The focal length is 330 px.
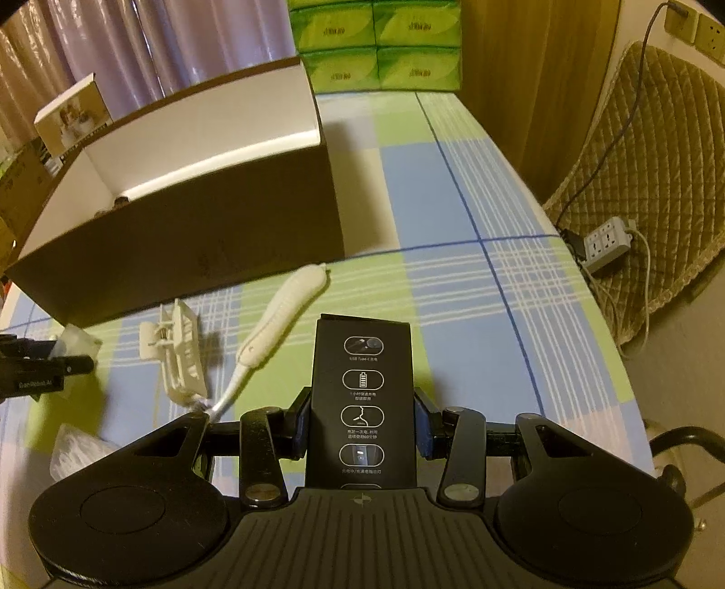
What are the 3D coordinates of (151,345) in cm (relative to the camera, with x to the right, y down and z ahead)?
(-16.1, 2.5, 22.3)

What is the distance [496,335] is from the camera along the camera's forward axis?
0.822 feet

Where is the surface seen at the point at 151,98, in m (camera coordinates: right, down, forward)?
(-0.910, -0.933, 1.032)

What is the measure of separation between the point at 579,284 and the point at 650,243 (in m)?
0.44

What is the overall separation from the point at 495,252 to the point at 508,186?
0.348 feet

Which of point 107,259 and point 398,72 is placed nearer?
point 107,259

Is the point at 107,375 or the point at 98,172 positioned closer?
the point at 107,375

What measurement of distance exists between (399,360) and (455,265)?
0.18 m

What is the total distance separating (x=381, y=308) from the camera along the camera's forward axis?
0.27 meters

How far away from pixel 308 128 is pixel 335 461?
0.44 metres

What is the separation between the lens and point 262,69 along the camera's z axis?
0.32 meters

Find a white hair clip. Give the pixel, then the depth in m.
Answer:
(177, 358), 0.224 m

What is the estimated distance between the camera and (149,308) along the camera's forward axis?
0.29 metres

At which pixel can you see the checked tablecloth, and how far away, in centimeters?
[476, 326], 25.6 centimeters

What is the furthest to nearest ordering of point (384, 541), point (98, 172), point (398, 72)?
point (398, 72) > point (98, 172) > point (384, 541)

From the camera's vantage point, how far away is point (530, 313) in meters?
0.26

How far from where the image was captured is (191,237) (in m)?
0.24

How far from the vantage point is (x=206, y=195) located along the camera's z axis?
20.8 cm

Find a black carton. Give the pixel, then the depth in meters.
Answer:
(361, 399), 0.118 meters

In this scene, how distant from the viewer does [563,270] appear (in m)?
0.28
